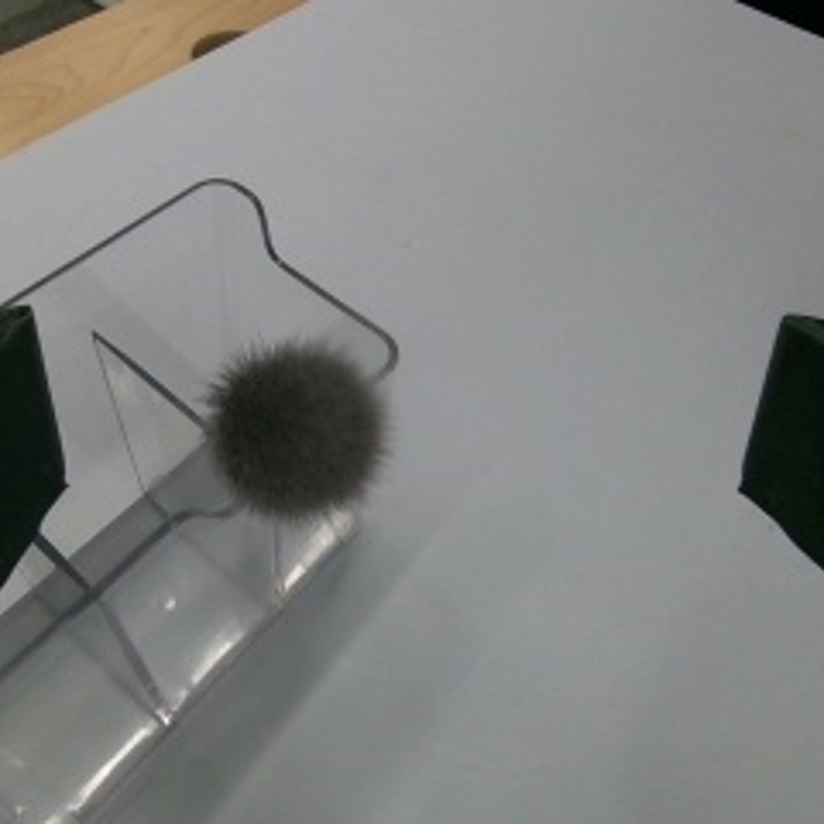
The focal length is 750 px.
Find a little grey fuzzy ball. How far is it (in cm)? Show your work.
Pixel: (296, 424)
Edge pixels: (272, 348), (327, 514)
Apparent size = √((327 − 272)² + (514 − 348)²) = 175 px
True size ≈ 2.5 cm
Depth = focal length × true size ÷ apparent size = 750 × 2.5 ÷ 175 = 10.7 cm
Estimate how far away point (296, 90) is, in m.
0.368
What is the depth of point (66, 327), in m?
0.165
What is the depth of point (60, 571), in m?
0.126
